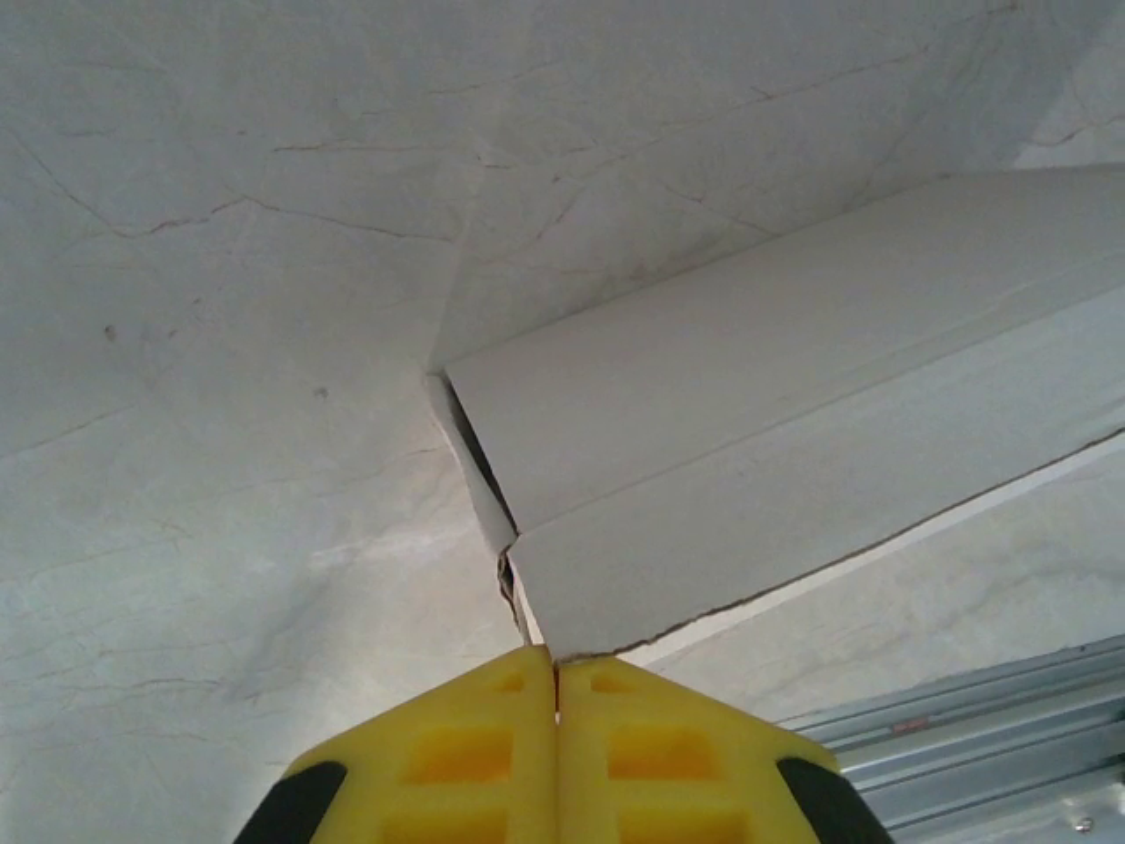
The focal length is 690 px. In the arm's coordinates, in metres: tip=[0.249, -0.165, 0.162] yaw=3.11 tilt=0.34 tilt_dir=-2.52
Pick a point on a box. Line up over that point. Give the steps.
Box: pixel (700, 440)
Going straight down, the gripper lands at: (435, 426)
Offset right in the picture ≈ 0.036 m
Offset up in the picture ≈ 0.022 m, ignoring height (the point only appears below the landing spot because of the viewpoint)
Picture right, in the arm's axes = (cos(yaw), sin(yaw)) = (cos(3.11), sin(3.11)) = (-1.000, 0.032)
Picture up, in the arm's axes = (-sin(yaw), cos(yaw)) = (-0.032, -1.000)
Move = offset right * picture right + offset up * picture up = 0.036 * (-1.000, 0.032) + 0.022 * (-0.032, -1.000) = (-0.037, -0.021) m
Target = tip + move = (0.249, -0.165) + (-0.037, -0.021) = (0.212, -0.186) m
Length of the move = sqrt((-0.037)^2 + (-0.021)^2) = 0.043 m
Lined up already (within 0.02 m)? 0.043 >= 0.02, so no
